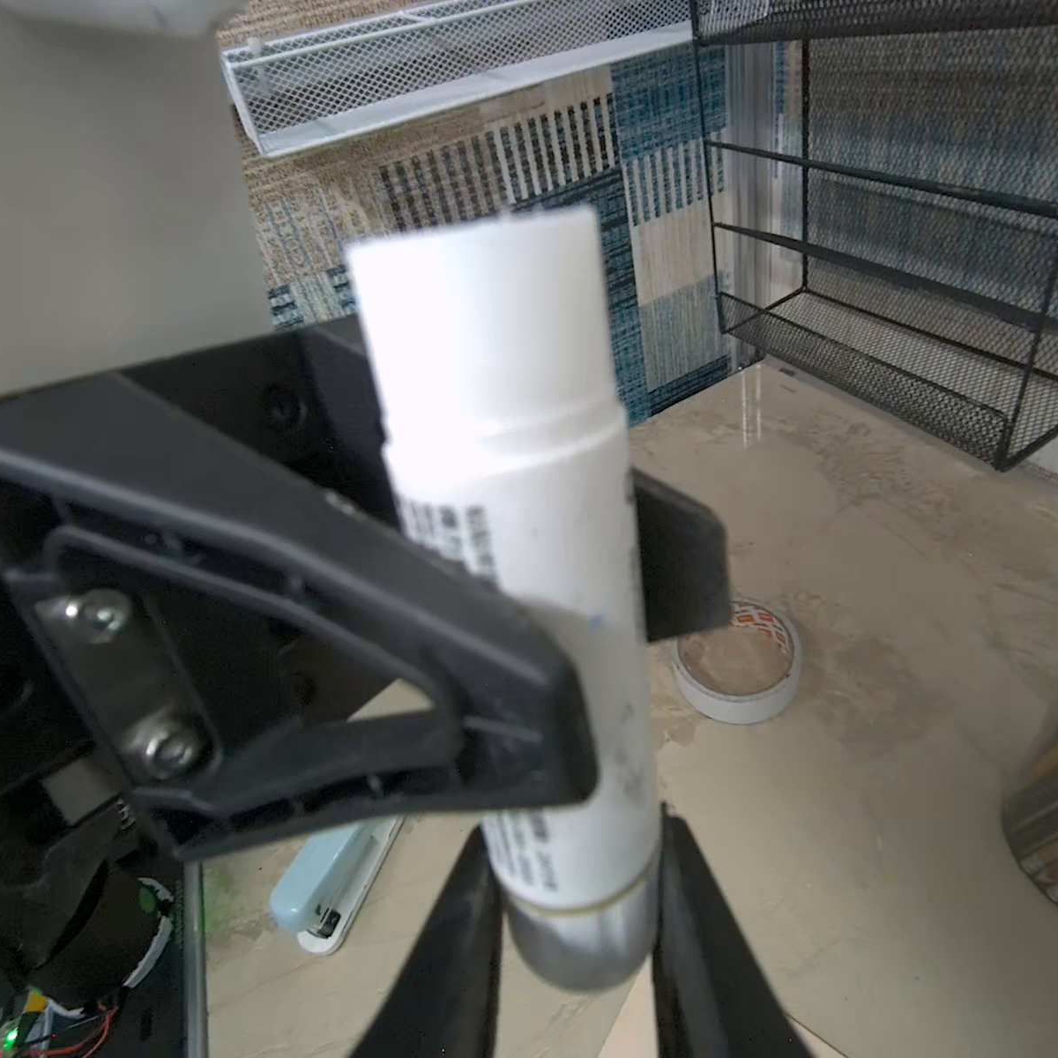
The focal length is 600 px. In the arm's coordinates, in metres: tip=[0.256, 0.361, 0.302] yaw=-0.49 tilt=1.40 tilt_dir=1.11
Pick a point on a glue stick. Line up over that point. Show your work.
Glue stick: pixel (519, 475)
Going straight down, the gripper lands at: (571, 861)
Error right in the image ~ 0.008 m, after correcting for the viewing angle (in raw pixels, the point is left of the landing spot)
Error up in the image ~ 0.000 m
Image right, in the arm's axes = (cos(yaw), sin(yaw)) = (cos(-0.49), sin(-0.49)) = (0.882, -0.471)
Image up, in the arm's axes = (-sin(yaw), cos(yaw)) = (0.471, 0.882)
Move = error right * image right + error up * image up = 0.008 * (0.882, -0.471) + 0.000 * (0.471, 0.882) = (0.007, -0.004) m
Goal = tip + move = (0.256, 0.361) + (0.007, -0.004) = (0.263, 0.357) m
Distance to move = sqrt(0.007**2 + (-0.004)**2) = 0.008 m
Lined up before the move (within 0.02 m)? 0.008 < 0.02, so yes
